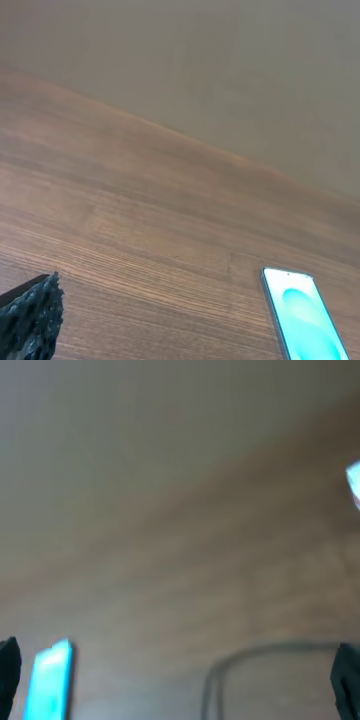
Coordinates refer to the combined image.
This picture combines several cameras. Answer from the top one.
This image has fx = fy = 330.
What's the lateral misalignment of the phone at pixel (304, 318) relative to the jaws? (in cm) Right by 8.7 cm
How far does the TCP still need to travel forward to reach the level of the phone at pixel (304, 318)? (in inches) 6.8 in
